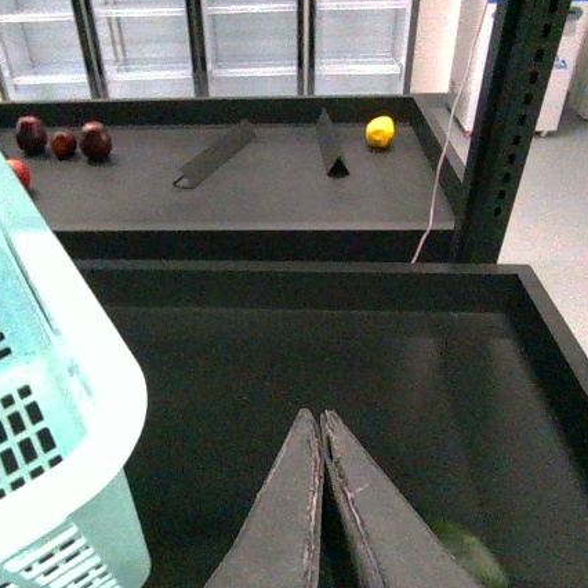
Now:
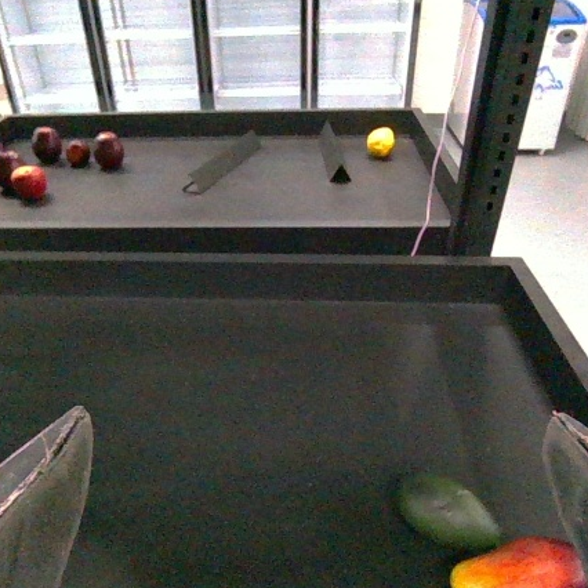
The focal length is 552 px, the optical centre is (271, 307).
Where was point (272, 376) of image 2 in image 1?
[266, 396]
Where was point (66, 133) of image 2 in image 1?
[51, 122]
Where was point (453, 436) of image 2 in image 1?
[458, 465]
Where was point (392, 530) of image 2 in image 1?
hidden
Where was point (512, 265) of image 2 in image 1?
[520, 273]
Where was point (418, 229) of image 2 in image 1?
[421, 233]
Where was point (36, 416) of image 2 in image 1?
hidden
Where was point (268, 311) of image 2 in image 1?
[262, 321]
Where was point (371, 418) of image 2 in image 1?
[372, 445]
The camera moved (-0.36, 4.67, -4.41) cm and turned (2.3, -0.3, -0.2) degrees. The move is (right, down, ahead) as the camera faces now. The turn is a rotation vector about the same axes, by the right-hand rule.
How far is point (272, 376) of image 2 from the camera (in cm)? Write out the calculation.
Same point in image 1: (266, 396)
Lens distortion: small
Without the rotation = (266, 396) rotated by (-2.3, 0.3, 0.2) degrees = (269, 419)
Parallax in y = 419 - 376 = 43 px
Pixels from centre = 419 - 307 = 112 px
Depth = (focal length * move down - pixels from centre * move ahead) / parallax = (552 * 4.67 - 112 * (-4.41)) / 43 = (2577.84 - (-493.92)) / 43 = 3071.76 / 43 = 71.4 cm
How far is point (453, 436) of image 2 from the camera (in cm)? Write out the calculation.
Same point in image 1: (458, 465)
Lens distortion: small
Without the rotation = (458, 465) rotated by (-2.3, 0.3, 0.2) degrees = (463, 490)
Parallax in y = 490 - 436 = 54 px
Pixels from centre = 490 - 307 = 183 px
Depth = (focal length * move down - pixels from centre * move ahead) / parallax = (552 * 4.67 - 183 * (-4.41)) / 54 = (2577.84 - (-807.03)) / 54 = 3384.87 / 54 = 62.7 cm
